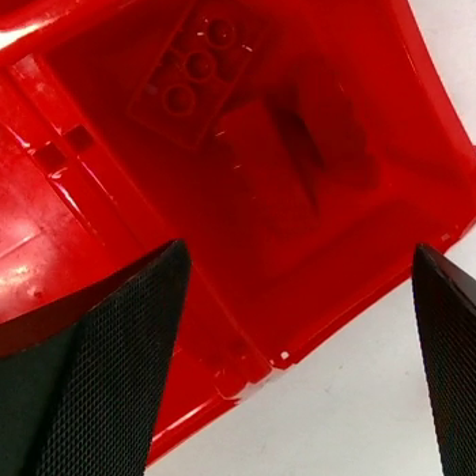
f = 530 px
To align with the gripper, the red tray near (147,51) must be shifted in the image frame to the right.
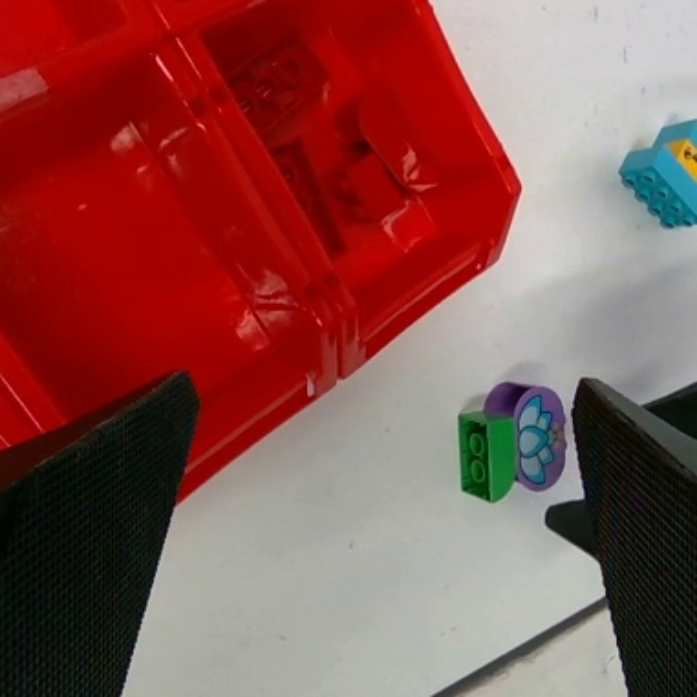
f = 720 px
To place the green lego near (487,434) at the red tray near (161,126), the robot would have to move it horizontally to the left in the image.
